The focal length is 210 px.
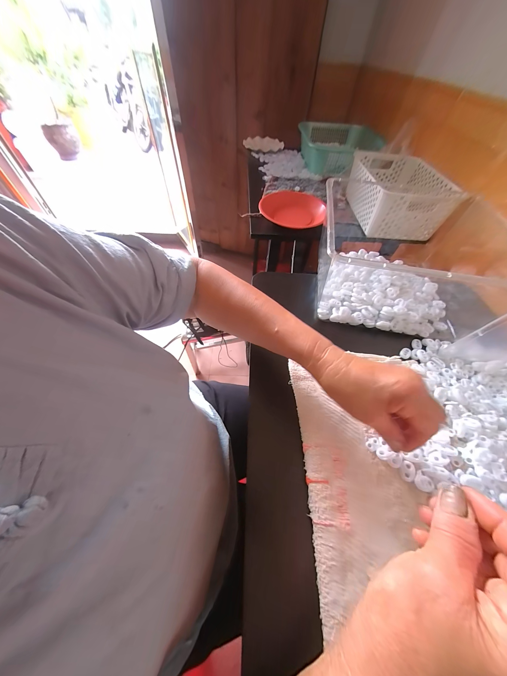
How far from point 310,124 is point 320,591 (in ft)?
4.563

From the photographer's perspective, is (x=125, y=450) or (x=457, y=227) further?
(x=457, y=227)

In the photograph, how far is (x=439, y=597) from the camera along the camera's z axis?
0.113 metres

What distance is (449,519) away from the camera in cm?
14.5

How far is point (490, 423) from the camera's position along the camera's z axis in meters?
0.276

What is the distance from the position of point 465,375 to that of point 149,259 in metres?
0.482

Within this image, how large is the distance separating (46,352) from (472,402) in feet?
1.556

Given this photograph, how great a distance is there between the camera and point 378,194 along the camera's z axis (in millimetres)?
516

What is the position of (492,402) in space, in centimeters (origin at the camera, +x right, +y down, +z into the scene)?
(33.5, 9.1, 30.0)

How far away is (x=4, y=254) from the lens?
141mm

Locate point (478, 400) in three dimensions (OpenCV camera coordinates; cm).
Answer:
(31.4, 8.8, 29.8)

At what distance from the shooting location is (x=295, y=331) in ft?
0.816

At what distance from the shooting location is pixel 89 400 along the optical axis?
0.525ft

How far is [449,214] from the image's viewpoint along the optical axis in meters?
0.509

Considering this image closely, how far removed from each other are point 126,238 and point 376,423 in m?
0.327

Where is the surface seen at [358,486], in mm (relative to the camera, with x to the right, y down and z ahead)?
(123, 173, 249)

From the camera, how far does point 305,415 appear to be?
0.292 m

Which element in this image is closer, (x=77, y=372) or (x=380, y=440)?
(x=77, y=372)

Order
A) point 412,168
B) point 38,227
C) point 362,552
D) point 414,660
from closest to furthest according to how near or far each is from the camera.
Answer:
point 414,660
point 38,227
point 362,552
point 412,168

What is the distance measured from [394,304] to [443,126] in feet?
2.180

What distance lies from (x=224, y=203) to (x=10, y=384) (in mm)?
1671

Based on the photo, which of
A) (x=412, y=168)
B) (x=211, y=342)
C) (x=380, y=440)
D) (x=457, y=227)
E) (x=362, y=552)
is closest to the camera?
(x=362, y=552)

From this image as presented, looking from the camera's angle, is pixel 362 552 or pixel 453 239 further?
pixel 453 239
